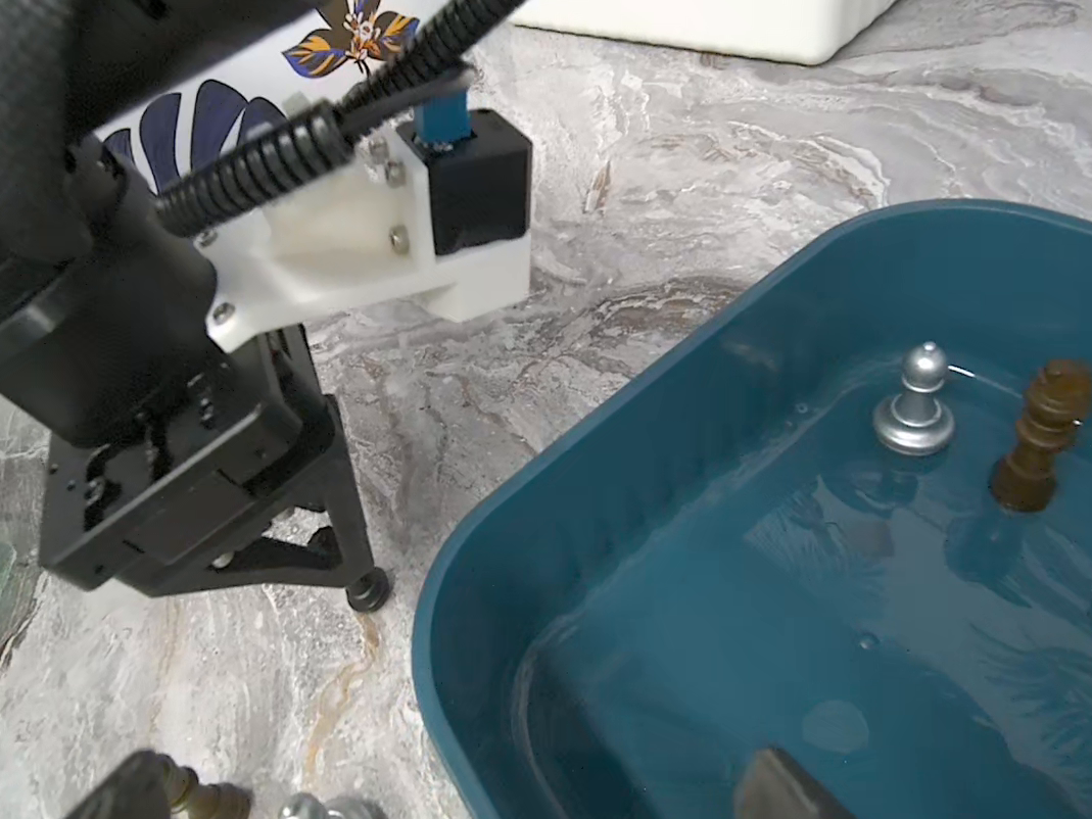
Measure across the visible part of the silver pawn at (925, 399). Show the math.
True size ≈ 3.4 cm
Edge pixels: (897, 452), (947, 361)
Size in the image = √((947 − 897)² + (452 − 361)²) = 104 px
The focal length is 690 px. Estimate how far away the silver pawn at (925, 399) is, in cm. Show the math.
Distance = focal length × true size / size in the image = 690 × 3.4 / 104 = 22.6 cm
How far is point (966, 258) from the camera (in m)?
0.242
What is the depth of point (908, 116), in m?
0.382
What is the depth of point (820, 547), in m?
0.236
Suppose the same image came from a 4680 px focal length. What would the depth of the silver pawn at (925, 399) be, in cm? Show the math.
Distance = focal length × true size / size in the image = 4680 × 3.4 / 104 = 153.0 cm
